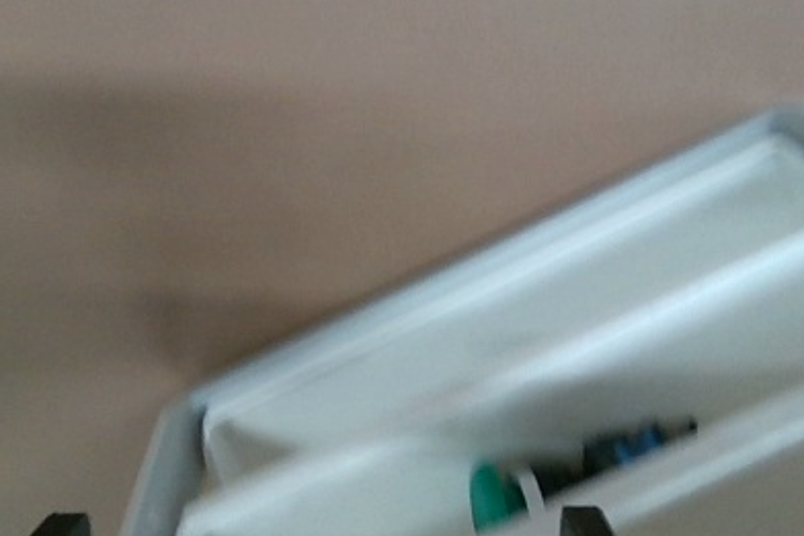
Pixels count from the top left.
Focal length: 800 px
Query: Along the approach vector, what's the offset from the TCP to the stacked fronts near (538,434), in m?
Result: 0.09 m
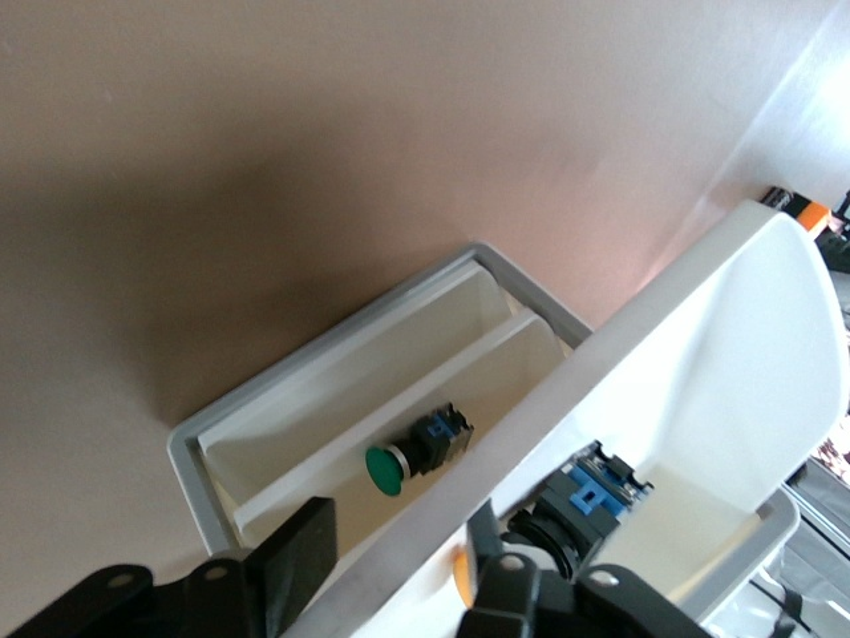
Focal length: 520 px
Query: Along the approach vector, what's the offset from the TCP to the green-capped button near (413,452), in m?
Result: 0.21 m
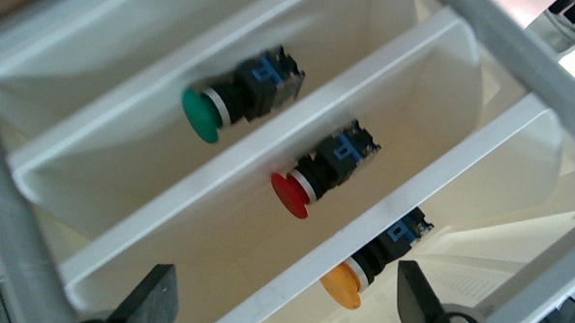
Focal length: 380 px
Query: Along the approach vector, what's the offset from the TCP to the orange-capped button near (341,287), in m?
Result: 0.07 m
